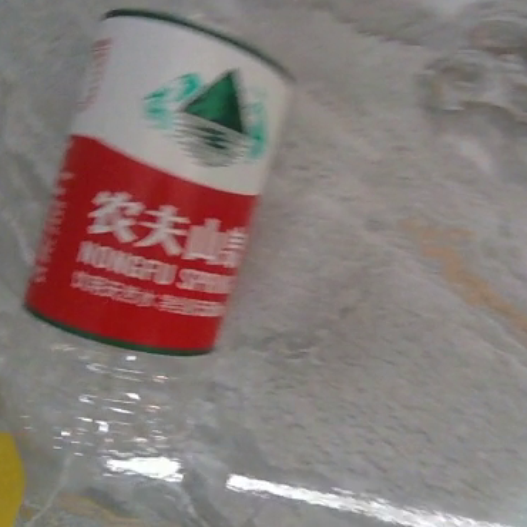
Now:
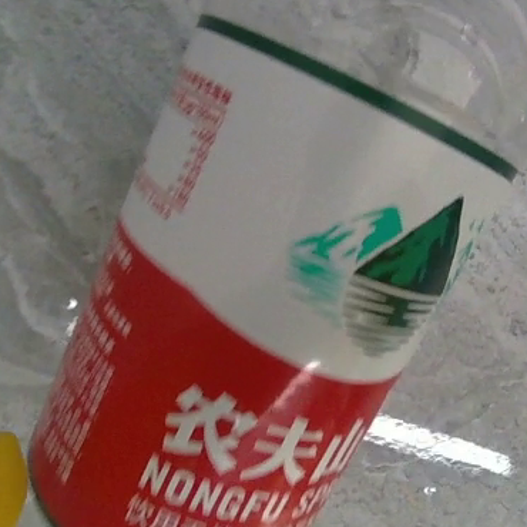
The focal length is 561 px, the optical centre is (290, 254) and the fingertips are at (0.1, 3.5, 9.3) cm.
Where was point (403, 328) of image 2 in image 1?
[223, 150]
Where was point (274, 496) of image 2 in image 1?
[160, 264]
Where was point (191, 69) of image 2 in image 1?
[97, 41]
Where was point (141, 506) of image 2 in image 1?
[79, 274]
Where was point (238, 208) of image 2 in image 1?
[117, 89]
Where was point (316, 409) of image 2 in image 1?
[177, 200]
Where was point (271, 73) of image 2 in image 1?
[128, 23]
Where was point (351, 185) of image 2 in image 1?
[170, 64]
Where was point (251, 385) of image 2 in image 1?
[132, 182]
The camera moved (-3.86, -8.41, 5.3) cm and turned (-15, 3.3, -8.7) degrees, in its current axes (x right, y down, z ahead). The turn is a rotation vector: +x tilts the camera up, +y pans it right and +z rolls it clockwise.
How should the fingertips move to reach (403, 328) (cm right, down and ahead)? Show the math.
In image 1: (223, 150)
Lens distortion: small
With the camera's turn undone = (223, 150) rotated by (15, -3.3, 8.7) degrees = (212, -28)
Parallax in y = -28 - 328 = -356 px
Pixels from centre = -28 - 254 = -282 px
Depth = (focal length · move down - pixels from centre · move ahead) / parallax = (561 · (-8.41) - (-282) · 5.3) / (-356) = (-4718.01 - (-1494.6)) / (-356) = -3223.41 / (-356) = 9.1 cm
Right of the camera = (x - centre x) · depth / focal length = (403 - 290) · 9.1 / 561 = 1.8 cm
Down from the camera = (y - centre y) · depth / focal length = (328 - 254) · 9.1 / 561 = 1.2 cm
Offset = (right, down, depth) - fingertips = (1.8, 1.2, 9.1) - (0.1, 3.5, 9.3) = (1.7, -2.3, -0.2) cm
If I closed now, would that point be between the fingertips? no
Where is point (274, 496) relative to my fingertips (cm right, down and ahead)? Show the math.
In image 1: (160, 264)
Lens distortion: small
With the camera's turn undone = (160, 264) rotated by (15, -3.3, 8.7) degrees = (132, 90)
Parallax in y = 90 - 496 = -406 px
Pixels from centre = 90 - 254 = -164 px
Depth = (focal length · move down - pixels from centre · move ahead) / parallax = (561 · (-8.41) - (-164) · 5.3) / (-406) = (-4718.01 - (-869.2)) / (-406) = -3848.81 / (-406) = 9.5 cm
Right of the camera = (x - centre x) · depth / focal length = (274 - 290) · 9.5 / 561 = -0.3 cm
Down from the camera = (y - centre y) · depth / focal length = (496 - 254) · 9.5 / 561 = 4.1 cm
Offset = (right, down, depth) - fingertips = (-0.3, 4.1, 9.5) - (0.1, 3.5, 9.3) = (-0.4, 0.6, 0.2) cm
If I closed now, would that point be between the fingertips? yes
